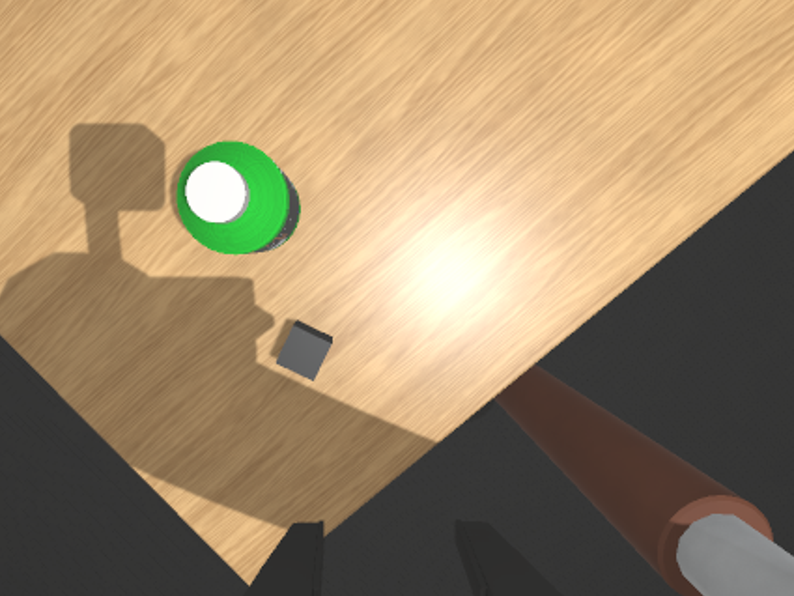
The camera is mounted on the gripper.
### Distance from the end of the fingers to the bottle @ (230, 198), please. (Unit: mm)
207 mm

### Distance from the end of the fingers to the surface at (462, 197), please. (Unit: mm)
333 mm

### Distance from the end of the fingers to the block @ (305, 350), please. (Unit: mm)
282 mm

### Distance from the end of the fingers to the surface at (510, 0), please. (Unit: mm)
400 mm

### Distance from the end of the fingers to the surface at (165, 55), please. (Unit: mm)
392 mm

